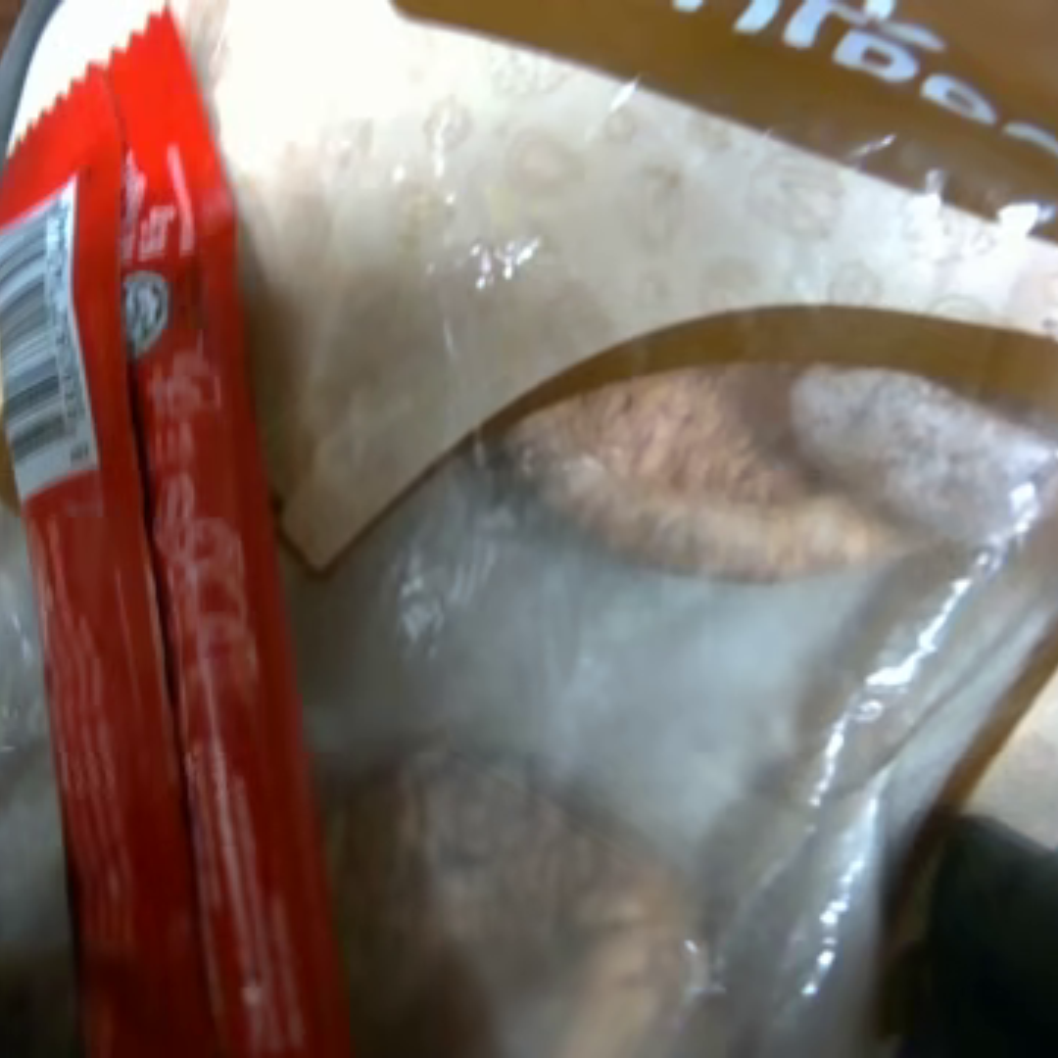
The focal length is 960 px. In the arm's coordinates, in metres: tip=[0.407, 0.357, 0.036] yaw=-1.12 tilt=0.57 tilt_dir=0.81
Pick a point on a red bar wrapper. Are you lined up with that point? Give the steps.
Red bar wrapper: at (133, 747)
Going straight down, the gripper lands at: (437, 870)
Error right in the picture ~ -0.018 m
Error up in the picture ~ 0.015 m
Picture right, in the arm's axes = (cos(yaw), sin(yaw)) = (cos(-1.12), sin(-1.12)) = (0.436, -0.900)
Picture up, in the arm's axes = (-sin(yaw), cos(yaw)) = (0.900, 0.436)
Move = error right * picture right + error up * picture up = -0.018 * (0.436, -0.900) + 0.015 * (0.900, 0.436) = (0.006, 0.023) m
New position = tip + move = (0.407, 0.357) + (0.006, 0.023) = (0.413, 0.380) m
Length of the move = sqrt(0.006**2 + 0.023**2) = 0.024 m
Lined up (within 0.02 m)? 0.024 >= 0.02, so no
